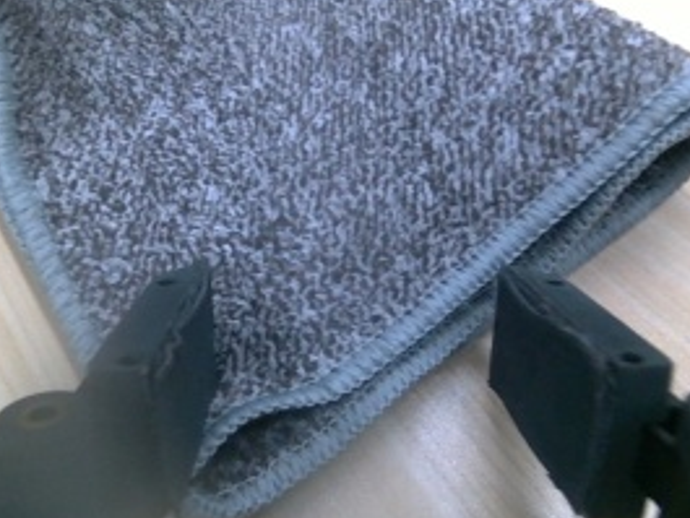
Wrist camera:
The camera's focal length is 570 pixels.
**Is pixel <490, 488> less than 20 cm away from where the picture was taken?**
Yes.

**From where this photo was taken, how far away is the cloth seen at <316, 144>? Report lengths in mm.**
Maybe 102 mm.

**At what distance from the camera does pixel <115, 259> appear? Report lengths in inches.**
Roughly 4 in.

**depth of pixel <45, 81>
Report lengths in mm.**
Roughly 120 mm from the viewpoint.

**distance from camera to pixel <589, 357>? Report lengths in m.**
Roughly 0.07 m.

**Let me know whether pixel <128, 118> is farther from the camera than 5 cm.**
Yes.

